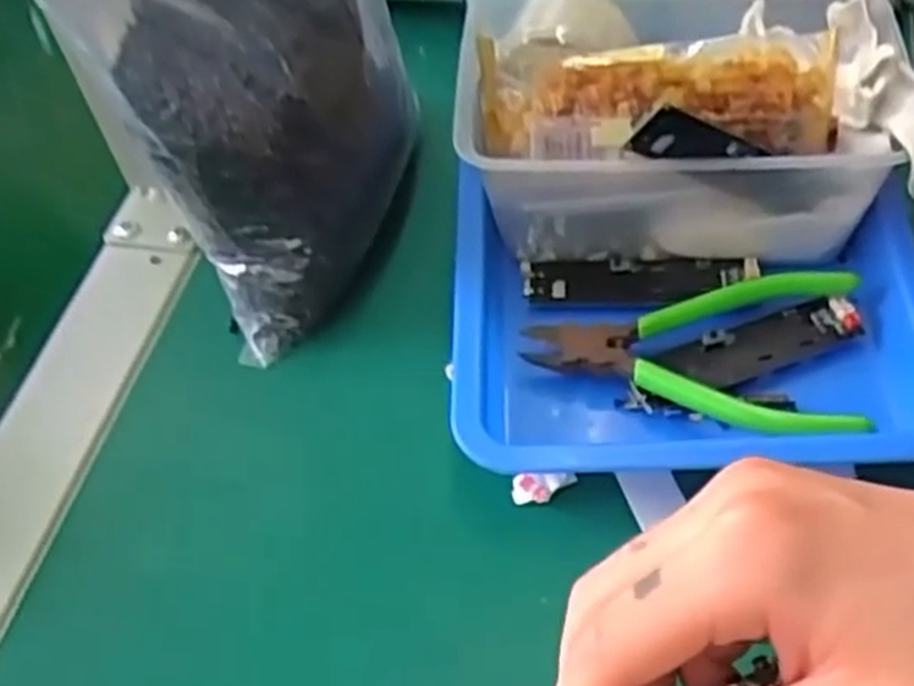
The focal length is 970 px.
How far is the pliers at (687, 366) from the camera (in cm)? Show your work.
Edge pixels: (522, 353), (861, 332)
Actual size parallel to the image plane ≈ 12.3 cm
Size in the image = √((861 - 522)² + (353 - 332)²) = 340 px
Distance = focal length × actual size / size in the image = 970 × 12.3 / 340 = 35.1 cm
